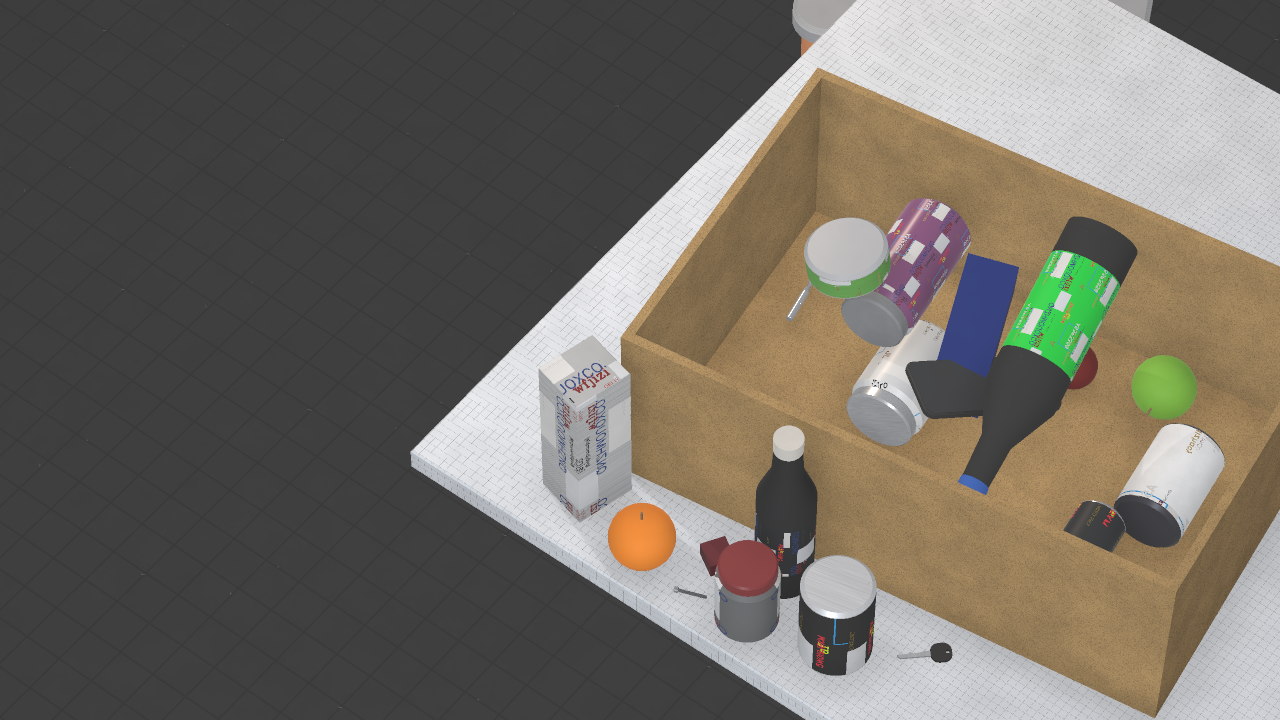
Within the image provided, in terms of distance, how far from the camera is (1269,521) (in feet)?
14.207

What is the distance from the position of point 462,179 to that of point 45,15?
0.658m

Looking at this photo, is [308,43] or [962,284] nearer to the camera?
[962,284]

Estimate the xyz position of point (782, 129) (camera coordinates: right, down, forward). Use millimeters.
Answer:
(144, -233, 4372)

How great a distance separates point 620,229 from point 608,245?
3.2 cm

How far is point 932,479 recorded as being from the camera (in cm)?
411.1

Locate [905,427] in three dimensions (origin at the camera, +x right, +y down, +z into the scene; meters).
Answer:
(0.267, 0.068, 4.352)

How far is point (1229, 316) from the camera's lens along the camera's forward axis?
171.10 inches

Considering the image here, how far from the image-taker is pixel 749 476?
4.275 metres

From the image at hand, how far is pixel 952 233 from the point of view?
4397 mm

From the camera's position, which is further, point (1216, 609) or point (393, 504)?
point (393, 504)

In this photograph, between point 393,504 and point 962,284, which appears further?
point 393,504

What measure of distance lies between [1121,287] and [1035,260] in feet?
0.323

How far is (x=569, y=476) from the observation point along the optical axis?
430.5 cm

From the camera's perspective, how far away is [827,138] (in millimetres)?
4483

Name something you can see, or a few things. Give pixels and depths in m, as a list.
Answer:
- key (934, 653): 4.250 m
- can (836, 615): 4.152 m

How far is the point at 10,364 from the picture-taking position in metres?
5.646

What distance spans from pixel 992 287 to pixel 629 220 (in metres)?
1.523
